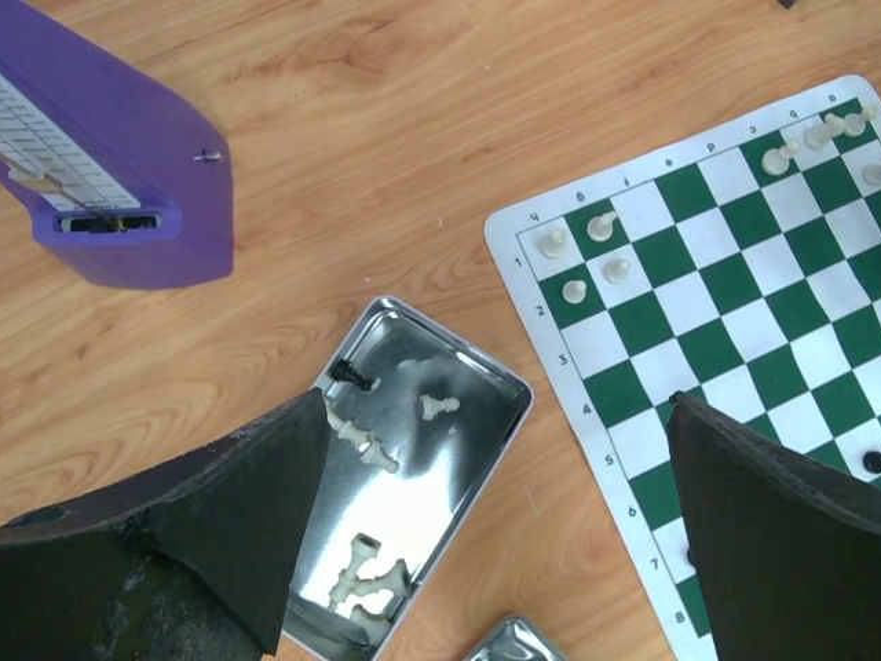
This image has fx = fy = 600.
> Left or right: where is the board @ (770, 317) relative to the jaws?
right
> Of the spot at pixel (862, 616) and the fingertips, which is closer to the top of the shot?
the fingertips
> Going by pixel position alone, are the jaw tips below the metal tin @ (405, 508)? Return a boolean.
false
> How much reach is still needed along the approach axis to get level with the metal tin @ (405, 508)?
7.4 cm
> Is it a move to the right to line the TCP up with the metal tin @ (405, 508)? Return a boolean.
false
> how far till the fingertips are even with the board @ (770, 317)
19.9 cm
